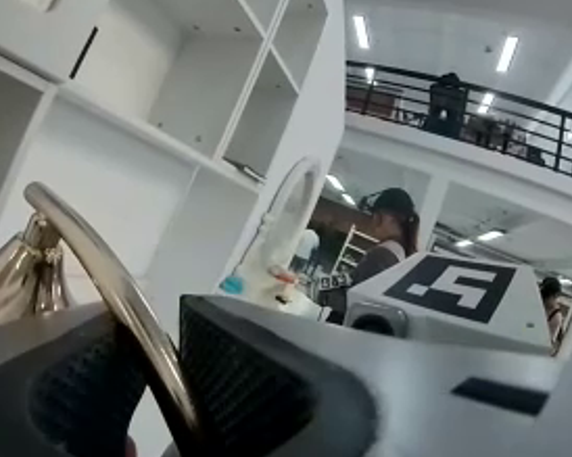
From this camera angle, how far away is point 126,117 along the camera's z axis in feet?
1.325

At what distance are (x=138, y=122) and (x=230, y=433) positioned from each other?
458 mm

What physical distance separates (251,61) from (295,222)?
180.0cm

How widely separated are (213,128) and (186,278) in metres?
0.544

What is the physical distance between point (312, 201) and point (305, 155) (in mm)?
502

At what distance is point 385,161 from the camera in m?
4.400

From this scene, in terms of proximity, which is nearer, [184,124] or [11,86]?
[11,86]

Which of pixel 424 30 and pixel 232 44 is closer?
pixel 232 44

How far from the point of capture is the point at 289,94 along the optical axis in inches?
36.17

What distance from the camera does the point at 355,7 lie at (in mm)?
4585

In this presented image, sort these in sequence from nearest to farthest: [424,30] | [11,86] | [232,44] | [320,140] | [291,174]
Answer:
[11,86], [232,44], [291,174], [320,140], [424,30]

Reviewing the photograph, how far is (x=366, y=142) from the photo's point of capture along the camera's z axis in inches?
174.98

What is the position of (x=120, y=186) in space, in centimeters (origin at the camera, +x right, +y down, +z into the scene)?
(-43.3, -9.8, 75.6)

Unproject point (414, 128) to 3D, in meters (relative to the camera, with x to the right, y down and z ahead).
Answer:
(1.766, -1.238, 4.258)

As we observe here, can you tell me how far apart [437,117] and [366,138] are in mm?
1171

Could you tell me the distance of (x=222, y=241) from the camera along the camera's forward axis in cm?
98.6

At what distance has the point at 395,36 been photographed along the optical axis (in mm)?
4851

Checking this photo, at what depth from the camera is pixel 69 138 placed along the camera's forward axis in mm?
552

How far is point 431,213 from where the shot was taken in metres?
4.244

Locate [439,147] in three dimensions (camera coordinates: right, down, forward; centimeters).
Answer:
(202.0, -94.3, 414.2)

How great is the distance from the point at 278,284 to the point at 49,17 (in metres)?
1.902

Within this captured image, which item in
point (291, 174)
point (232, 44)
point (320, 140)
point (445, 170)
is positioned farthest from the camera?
point (445, 170)

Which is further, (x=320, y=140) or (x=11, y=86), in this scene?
(x=320, y=140)
